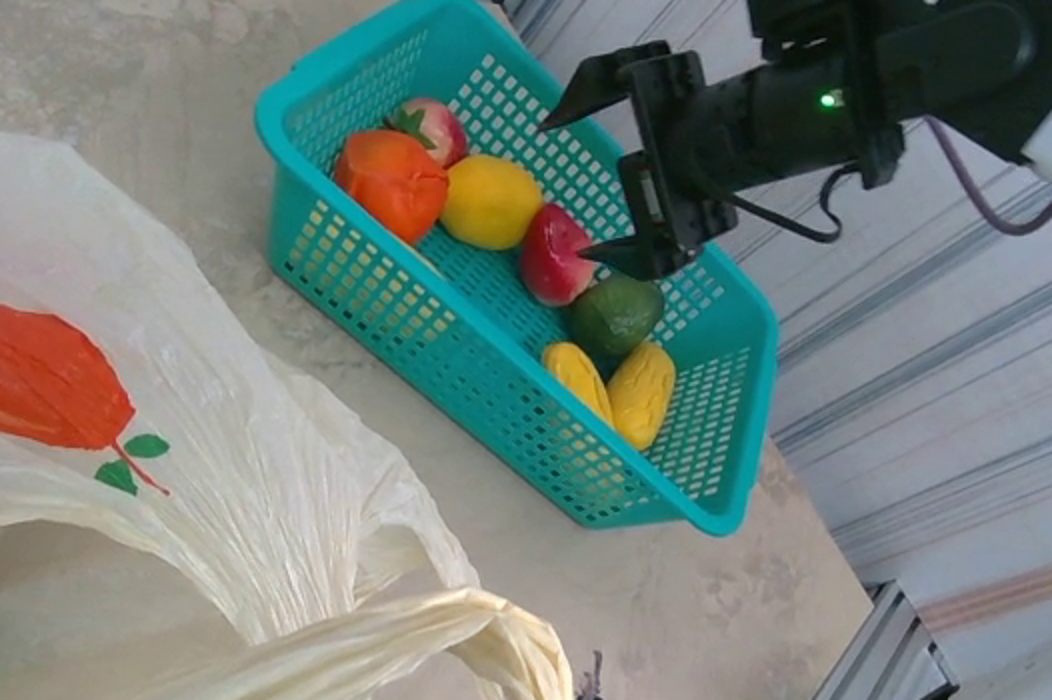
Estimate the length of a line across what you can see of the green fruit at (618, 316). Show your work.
True size ~ 5.6 cm
Opposite edges: (590, 288), (642, 340)
Size in pixels = sqrt((642 - 590)**2 + (340 - 288)**2) = 74 px
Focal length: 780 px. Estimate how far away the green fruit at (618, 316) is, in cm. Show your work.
Depth = focal length * true size / size in pixels = 780 * 5.6 / 74 = 59.0 cm
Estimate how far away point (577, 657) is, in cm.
49.0
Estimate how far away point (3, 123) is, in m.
0.400
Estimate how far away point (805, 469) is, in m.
0.805
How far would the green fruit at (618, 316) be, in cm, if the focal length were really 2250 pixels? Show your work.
Depth = focal length * true size / size in pixels = 2250 * 5.6 / 74 = 170.3 cm
